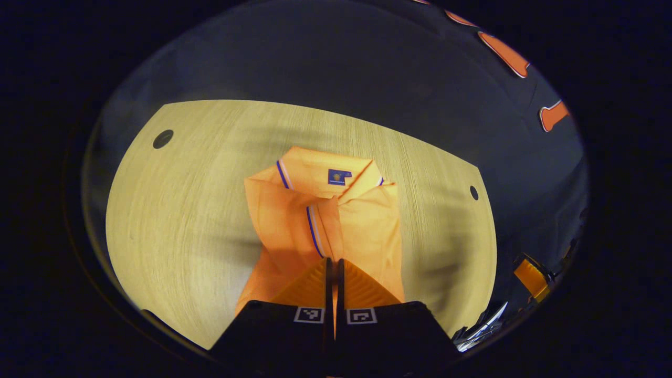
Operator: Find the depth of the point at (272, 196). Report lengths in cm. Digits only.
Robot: 20.8
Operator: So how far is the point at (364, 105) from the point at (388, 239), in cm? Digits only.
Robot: 28.1
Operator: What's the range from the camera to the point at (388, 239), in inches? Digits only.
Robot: 9.2
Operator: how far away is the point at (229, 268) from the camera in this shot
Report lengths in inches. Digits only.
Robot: 6.5
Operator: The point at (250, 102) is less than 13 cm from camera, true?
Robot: no
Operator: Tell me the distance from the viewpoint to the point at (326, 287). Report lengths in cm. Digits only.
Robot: 9.9
